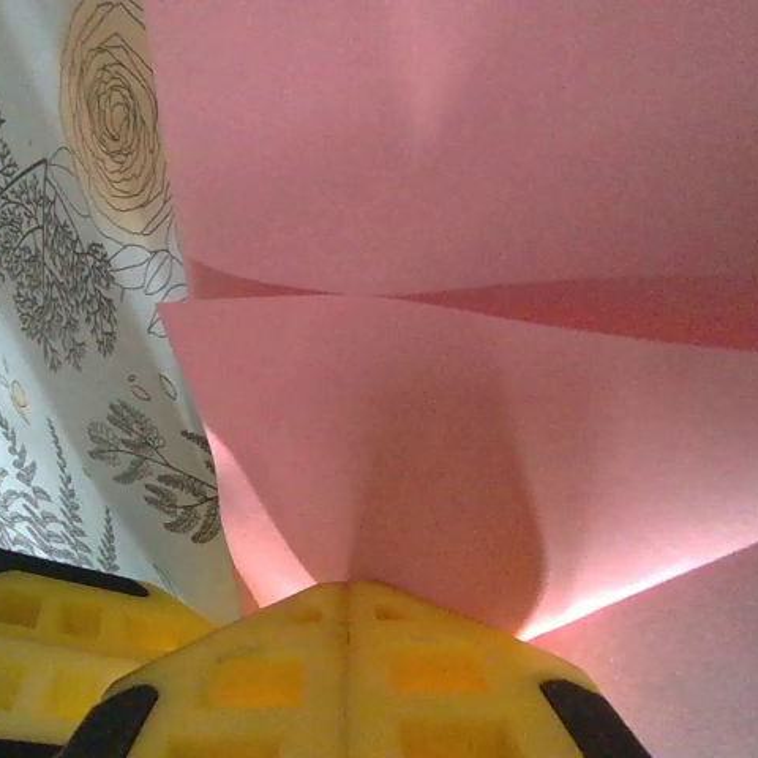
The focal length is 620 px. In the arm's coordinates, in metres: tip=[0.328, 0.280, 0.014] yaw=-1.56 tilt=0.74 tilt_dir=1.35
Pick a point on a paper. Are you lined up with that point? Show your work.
Paper: pixel (493, 160)
Going straight down, the gripper lands at: (353, 608)
Offset right in the image ≈ 0.021 m
Offset up in the image ≈ 0.064 m
Image right, in the arm's axes = (cos(yaw), sin(yaw)) = (cos(-1.56), sin(-1.56)) = (0.011, -1.000)
Image up, in the arm's axes = (-sin(yaw), cos(yaw)) = (1.000, 0.011)
Move = offset right × image right + offset up × image up = 0.021 × (0.011, -1.000) + 0.064 × (1.000, 0.011) = (0.064, -0.020) m
New position = tip + move = (0.328, 0.280) + (0.064, -0.020) = (0.392, 0.260) m
Length of the move = √(0.064² + (-0.020)²) = 0.067 m
Lined up (within 0.02 m)? 0.067 ≥ 0.02, so no
